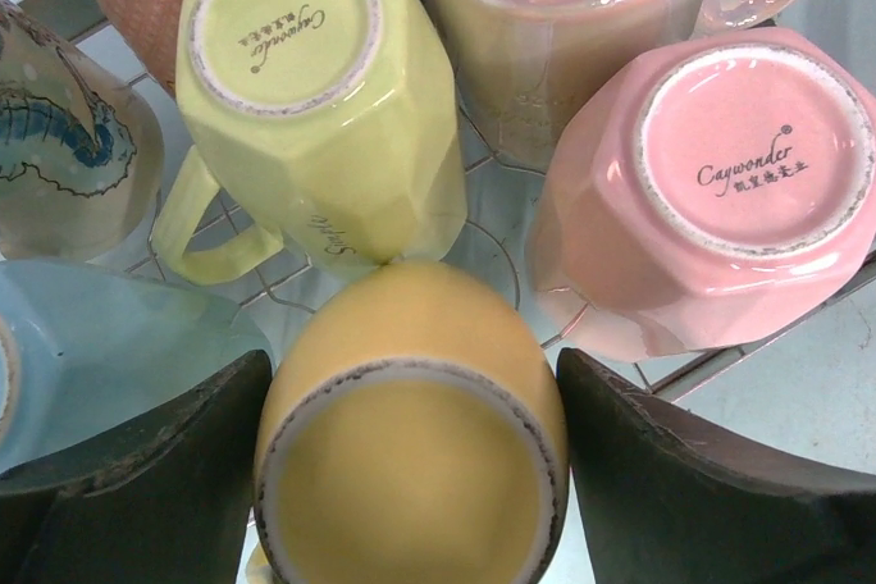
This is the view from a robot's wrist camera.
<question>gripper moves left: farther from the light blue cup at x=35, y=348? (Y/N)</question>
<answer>N</answer>
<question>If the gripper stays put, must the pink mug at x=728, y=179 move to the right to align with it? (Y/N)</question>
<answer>N</answer>
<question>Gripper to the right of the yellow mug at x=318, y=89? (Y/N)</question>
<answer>Y</answer>
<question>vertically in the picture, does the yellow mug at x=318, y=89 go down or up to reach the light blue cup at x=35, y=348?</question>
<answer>Down</answer>
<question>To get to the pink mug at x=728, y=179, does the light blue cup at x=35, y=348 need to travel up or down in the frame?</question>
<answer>Up</answer>
